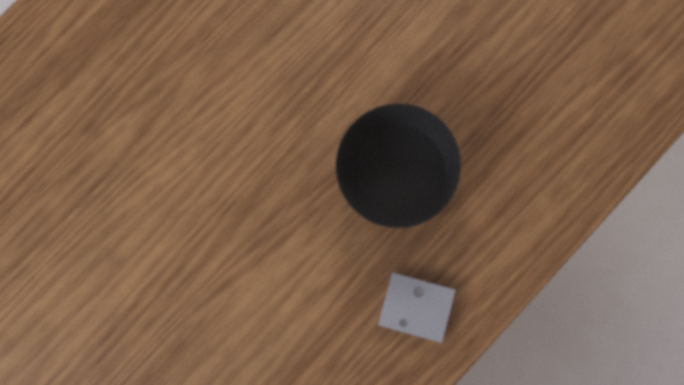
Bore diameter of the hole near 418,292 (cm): 1.3
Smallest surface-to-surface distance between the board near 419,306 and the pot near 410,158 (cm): 5.7
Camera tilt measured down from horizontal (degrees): 82
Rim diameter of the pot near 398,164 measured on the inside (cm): 14.7
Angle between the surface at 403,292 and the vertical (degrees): 90
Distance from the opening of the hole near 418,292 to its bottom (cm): 0.4
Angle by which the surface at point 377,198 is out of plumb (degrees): 90
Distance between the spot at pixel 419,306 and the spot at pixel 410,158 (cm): 18.2
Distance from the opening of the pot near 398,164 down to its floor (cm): 6.3
